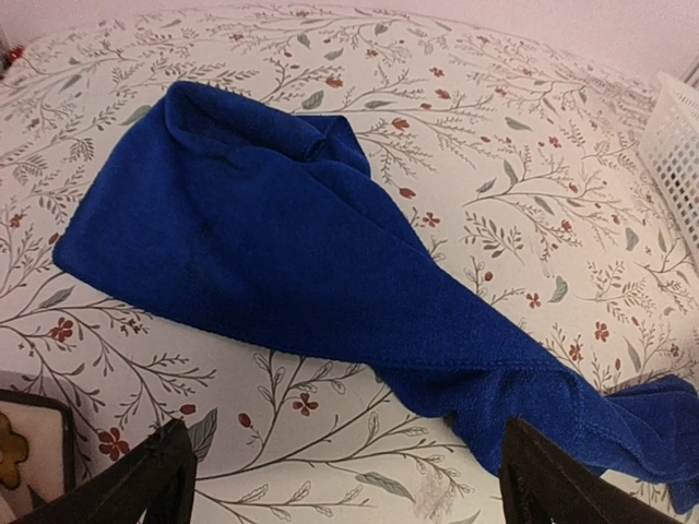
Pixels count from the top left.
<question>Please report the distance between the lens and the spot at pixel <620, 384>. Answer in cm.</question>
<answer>21.5</answer>
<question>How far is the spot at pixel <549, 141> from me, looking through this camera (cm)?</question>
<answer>32.8</answer>
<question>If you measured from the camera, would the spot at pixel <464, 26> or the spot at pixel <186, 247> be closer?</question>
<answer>spot at pixel <186, 247></answer>
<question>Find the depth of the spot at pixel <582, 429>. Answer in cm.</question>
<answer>16.3</answer>
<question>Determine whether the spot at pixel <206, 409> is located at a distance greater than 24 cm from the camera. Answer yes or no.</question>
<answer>no</answer>
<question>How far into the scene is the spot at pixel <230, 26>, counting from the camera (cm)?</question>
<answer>34.3</answer>
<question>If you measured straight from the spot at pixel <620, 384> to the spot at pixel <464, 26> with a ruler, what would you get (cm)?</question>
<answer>46.2</answer>
